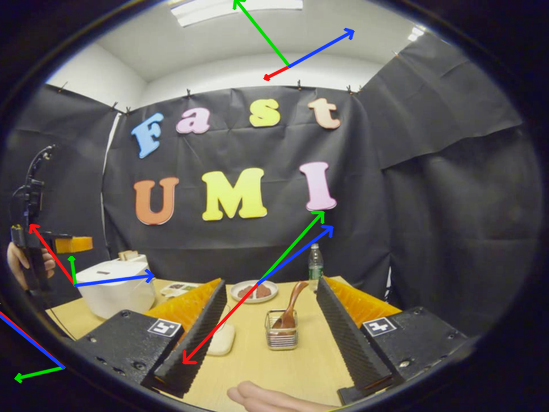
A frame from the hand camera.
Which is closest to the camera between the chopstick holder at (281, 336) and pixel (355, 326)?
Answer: pixel (355, 326)
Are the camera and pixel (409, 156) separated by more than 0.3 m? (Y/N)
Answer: Y
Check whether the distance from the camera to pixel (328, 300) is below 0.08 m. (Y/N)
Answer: N
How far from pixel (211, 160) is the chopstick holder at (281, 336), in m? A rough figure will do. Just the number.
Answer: 0.98
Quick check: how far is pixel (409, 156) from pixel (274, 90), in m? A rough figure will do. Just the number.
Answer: 0.95
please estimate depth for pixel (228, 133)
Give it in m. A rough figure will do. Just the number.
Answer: 0.98
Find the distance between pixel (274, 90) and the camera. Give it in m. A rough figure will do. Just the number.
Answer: 1.00
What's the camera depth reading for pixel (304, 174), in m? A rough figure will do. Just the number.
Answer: 0.97
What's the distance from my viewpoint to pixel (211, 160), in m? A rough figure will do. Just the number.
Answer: 0.96
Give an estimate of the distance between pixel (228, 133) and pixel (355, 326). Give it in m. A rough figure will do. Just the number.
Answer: 1.11
